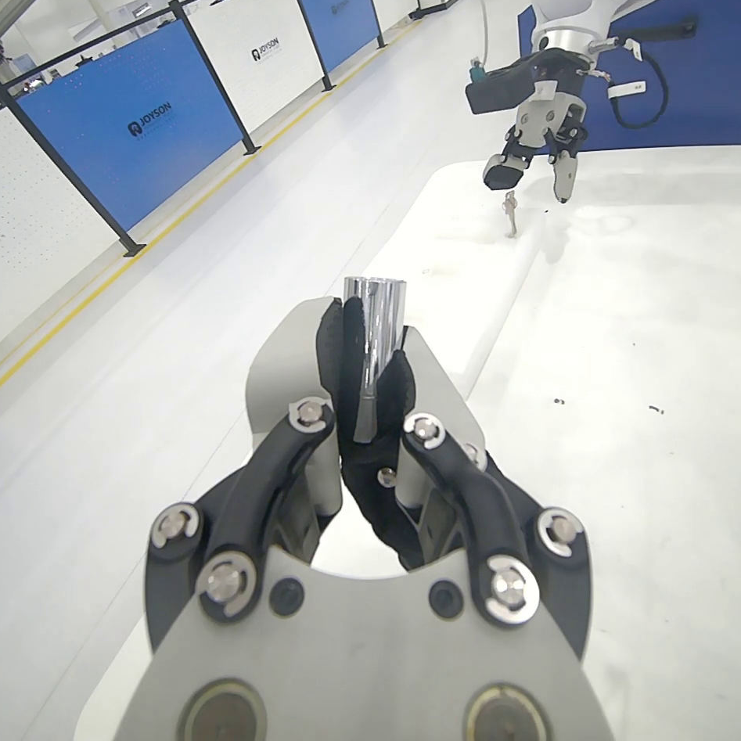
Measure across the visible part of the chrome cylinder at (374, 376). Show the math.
Physical span ~ 4.9 cm
Opposite edges: (374, 278), (374, 436)
Span in pixels = 436 - 278 = 158 px
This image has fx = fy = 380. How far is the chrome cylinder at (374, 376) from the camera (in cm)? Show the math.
Depth = focal length * physical span / span in pixels = 380 * 4.9 / 158 = 11.8 cm
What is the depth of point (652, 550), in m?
0.26
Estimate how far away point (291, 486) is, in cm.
7.9
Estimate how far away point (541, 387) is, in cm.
38.3
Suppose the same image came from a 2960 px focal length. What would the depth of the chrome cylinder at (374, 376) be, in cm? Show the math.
Depth = focal length * physical span / span in pixels = 2960 * 4.9 / 158 = 91.8 cm
